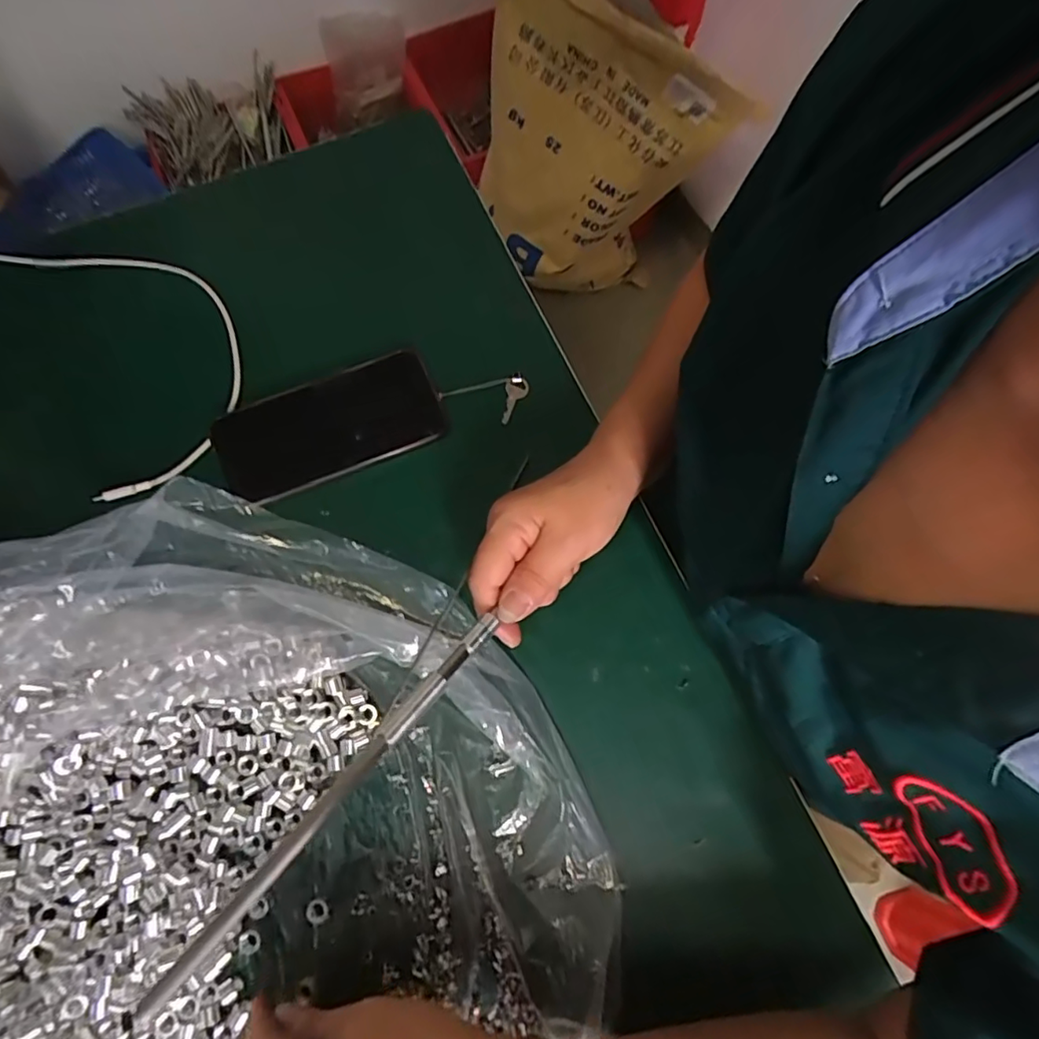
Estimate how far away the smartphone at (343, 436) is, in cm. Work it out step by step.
Edges: (221, 469), (435, 389)
True span across the line of sight ≈ 16.8 cm
Apparent span = √((435 - 221)² + (469 - 389)²) = 228 px
Focal length ≈ 570 px
Distance from the camera = focal length · true span / apparent span = 570 · 16.8 / 228 = 42.0 cm
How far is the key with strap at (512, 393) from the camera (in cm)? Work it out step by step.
Edges: (440, 399), (524, 377)
True span across the line of sight ≈ 6.5 cm
Apparent span = √((524 - 440)² + (399 - 377)²) = 87 px
Distance from the camera = focal length · true span / apparent span = 570 · 6.5 / 87 = 42.6 cm
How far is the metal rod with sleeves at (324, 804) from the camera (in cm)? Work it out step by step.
Edges: (495, 615), (133, 1024)
True span across the line of sight ≈ 24.4 cm
Apparent span = √((495 - 133)² + (1024 - 615)²) = 546 px
Distance from the camera = focal length · true span / apparent span = 570 · 24.4 / 546 = 25.5 cm
